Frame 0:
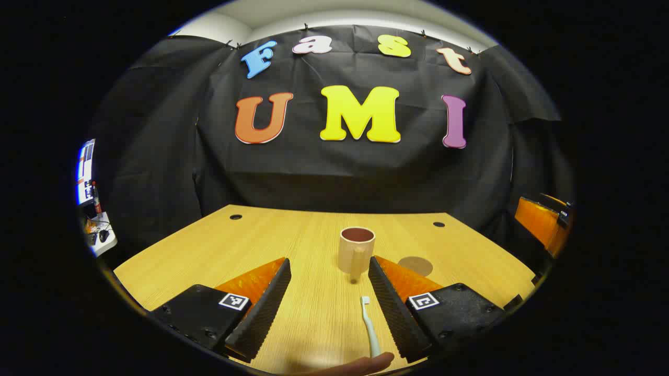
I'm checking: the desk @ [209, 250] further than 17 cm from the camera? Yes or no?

Yes

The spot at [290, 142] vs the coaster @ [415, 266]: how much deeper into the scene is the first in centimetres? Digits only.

35.0

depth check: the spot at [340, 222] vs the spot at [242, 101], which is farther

spot at [242, 101]

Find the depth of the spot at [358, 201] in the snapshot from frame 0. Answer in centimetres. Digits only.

69.4

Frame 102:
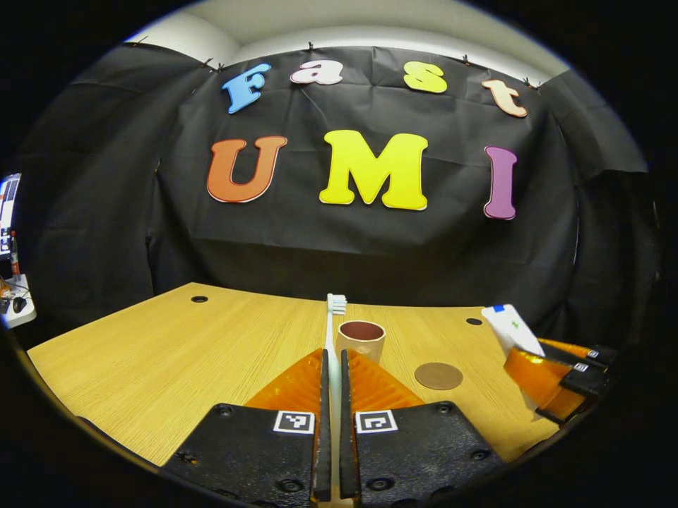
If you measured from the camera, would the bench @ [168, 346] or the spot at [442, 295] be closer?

bench @ [168, 346]

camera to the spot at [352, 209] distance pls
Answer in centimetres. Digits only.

67.8

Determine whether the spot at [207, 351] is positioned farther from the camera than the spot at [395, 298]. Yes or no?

No

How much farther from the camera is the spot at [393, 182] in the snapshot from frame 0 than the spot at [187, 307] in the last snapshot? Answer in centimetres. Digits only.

18.6

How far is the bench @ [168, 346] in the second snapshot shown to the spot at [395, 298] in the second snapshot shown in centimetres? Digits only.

63.3

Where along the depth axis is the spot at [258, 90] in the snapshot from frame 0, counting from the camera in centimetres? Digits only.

60.9

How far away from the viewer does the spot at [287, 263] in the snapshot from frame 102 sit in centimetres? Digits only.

68.7

